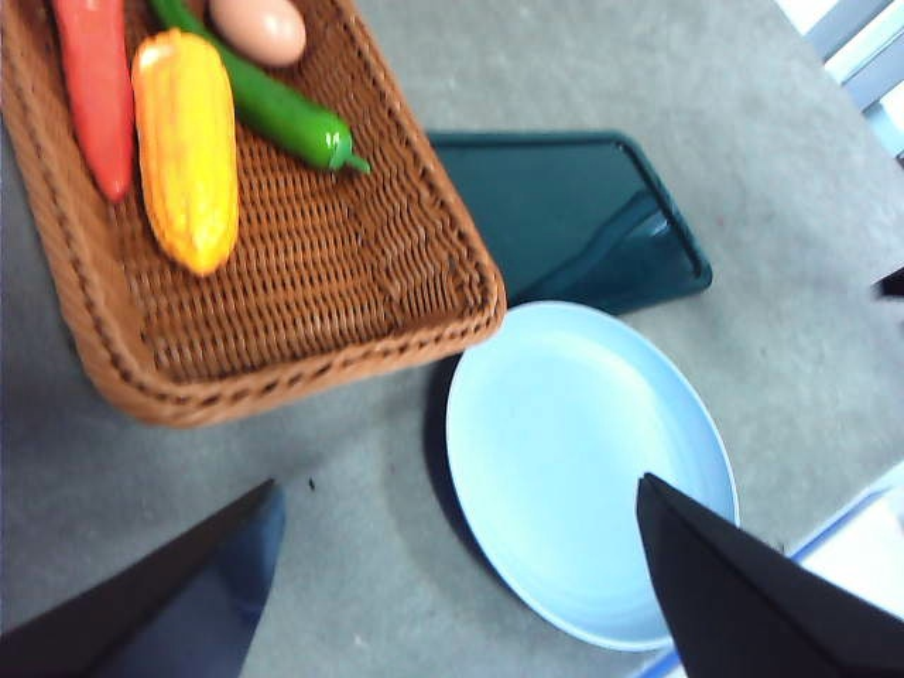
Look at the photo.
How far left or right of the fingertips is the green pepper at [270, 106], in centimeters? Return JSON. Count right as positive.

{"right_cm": -10.9}

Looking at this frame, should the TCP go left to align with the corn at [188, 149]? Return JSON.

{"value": true}

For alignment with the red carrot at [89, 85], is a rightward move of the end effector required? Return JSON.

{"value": false}

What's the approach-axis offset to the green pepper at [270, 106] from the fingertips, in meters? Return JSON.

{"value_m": 0.281}

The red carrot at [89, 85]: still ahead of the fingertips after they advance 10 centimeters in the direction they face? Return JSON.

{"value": true}

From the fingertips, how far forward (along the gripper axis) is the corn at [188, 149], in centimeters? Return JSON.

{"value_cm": 20.6}

